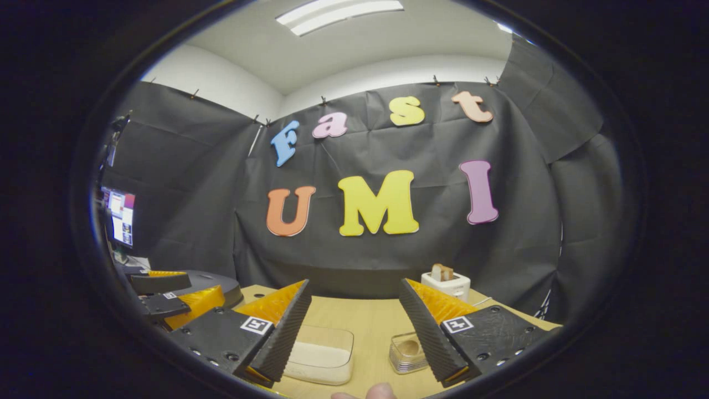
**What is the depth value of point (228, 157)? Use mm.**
1051 mm

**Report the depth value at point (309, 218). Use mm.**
891 mm

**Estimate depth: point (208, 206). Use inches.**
35.9 in

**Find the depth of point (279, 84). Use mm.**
1685 mm

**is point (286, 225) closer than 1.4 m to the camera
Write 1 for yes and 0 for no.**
1

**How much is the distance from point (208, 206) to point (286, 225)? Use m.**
0.599 m

